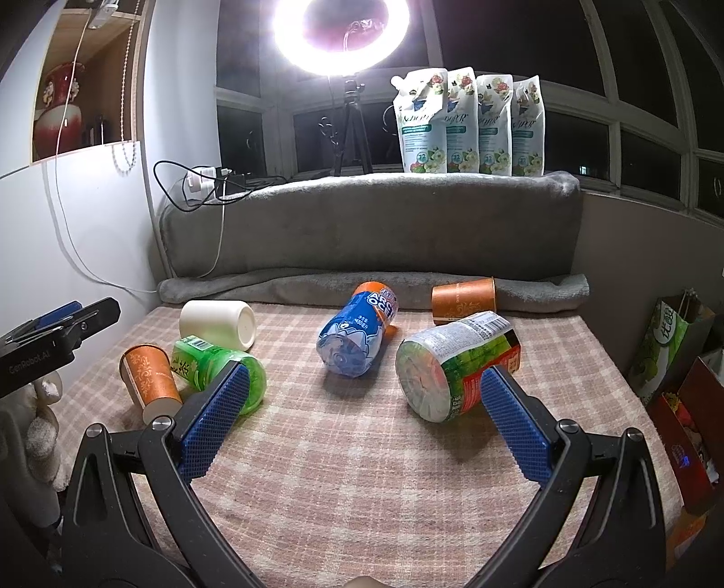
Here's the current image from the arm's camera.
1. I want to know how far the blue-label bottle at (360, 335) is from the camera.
approx. 0.29 m
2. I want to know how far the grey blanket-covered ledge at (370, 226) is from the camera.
approx. 0.44 m
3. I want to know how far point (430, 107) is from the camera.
approx. 0.43 m
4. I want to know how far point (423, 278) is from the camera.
approx. 0.42 m
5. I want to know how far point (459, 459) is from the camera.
approx. 0.19 m
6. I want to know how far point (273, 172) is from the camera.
approx. 1.15 m
